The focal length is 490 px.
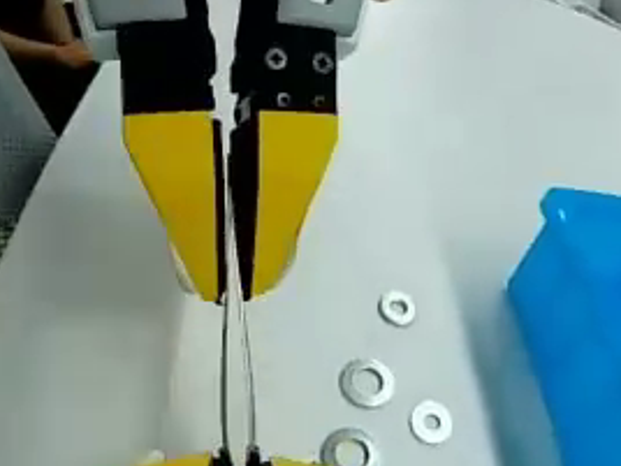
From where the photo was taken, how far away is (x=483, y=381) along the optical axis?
0.583ft

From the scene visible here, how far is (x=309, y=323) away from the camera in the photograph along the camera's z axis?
182mm

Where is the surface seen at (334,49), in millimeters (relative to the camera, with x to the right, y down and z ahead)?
(7, -45, 116)

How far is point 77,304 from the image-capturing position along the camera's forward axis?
0.545ft

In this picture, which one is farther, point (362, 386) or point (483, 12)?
point (483, 12)

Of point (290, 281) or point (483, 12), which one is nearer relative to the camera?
point (290, 281)

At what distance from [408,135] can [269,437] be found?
20.0cm

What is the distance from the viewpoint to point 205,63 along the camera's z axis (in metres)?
0.11

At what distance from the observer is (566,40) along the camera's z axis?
0.55 meters

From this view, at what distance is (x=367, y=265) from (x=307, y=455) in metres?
0.09

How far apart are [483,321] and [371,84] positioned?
0.626 ft

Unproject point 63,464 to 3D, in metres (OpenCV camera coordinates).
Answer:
(-0.074, 0.072, 0.125)

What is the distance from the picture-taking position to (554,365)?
17.1cm

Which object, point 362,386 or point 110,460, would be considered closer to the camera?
point 110,460

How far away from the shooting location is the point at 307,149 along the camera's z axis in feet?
0.38

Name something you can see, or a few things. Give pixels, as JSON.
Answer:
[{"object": "tweezers", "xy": [225, 365]}]

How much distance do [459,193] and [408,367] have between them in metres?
0.12

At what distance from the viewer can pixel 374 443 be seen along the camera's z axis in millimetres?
151
